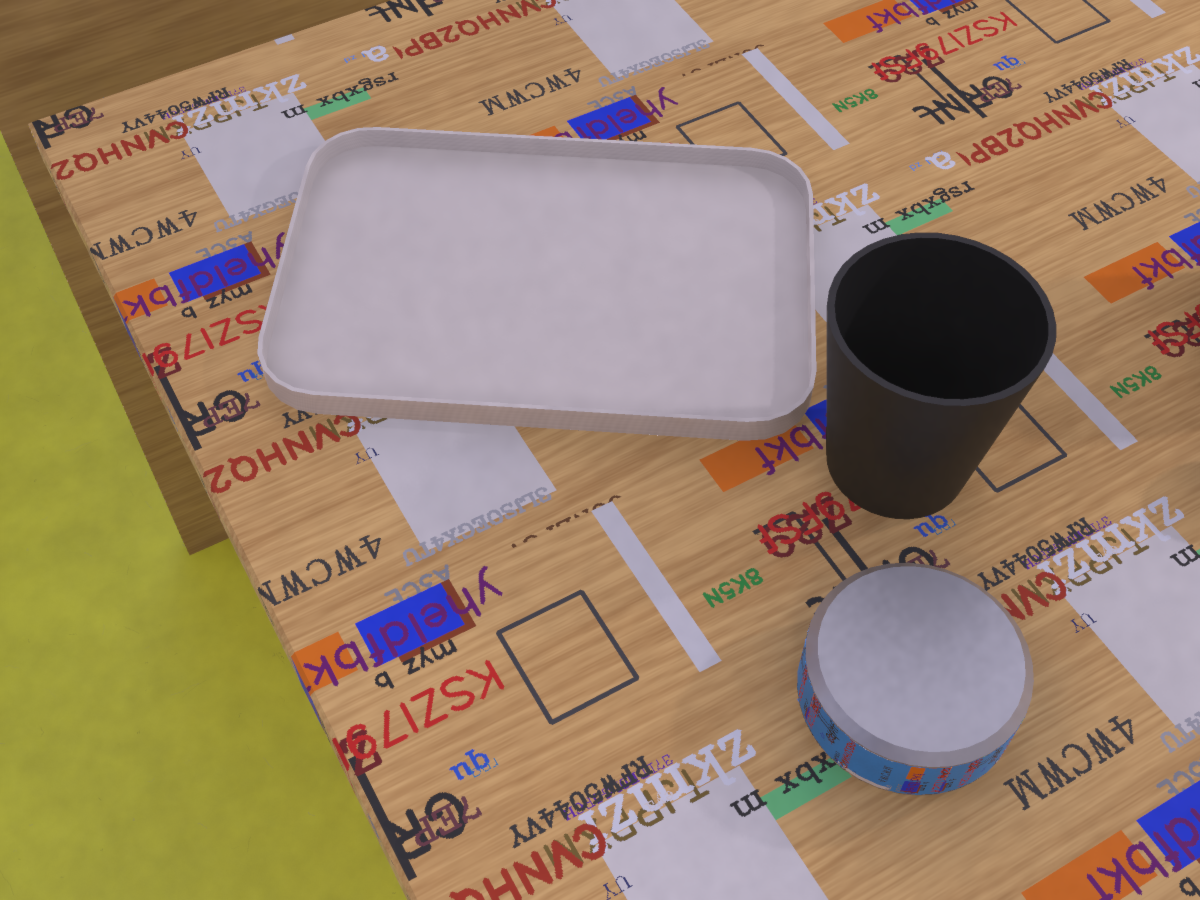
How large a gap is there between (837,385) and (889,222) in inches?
7.18

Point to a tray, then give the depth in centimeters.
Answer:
(547,285), 67.6 centimeters

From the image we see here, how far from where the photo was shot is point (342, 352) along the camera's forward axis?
2.137 feet

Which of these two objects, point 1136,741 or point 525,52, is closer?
point 1136,741

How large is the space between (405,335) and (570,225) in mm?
104

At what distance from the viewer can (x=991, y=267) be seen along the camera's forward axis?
22.24 inches

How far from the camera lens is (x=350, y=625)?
1.881ft

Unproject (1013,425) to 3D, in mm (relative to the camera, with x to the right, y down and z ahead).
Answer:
(185, -11, 634)

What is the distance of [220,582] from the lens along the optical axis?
1.46m

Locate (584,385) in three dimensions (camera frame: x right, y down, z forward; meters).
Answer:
(-0.007, -0.029, 0.641)

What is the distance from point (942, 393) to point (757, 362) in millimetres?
85

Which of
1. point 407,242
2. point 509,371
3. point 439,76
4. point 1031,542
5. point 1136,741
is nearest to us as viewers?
point 1136,741

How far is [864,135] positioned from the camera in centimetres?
74.2

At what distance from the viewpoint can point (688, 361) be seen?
2.132ft

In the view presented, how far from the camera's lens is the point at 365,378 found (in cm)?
64.3

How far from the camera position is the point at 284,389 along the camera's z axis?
0.63m

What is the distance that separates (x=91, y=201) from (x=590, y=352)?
27.0 cm

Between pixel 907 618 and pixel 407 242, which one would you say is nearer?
pixel 907 618
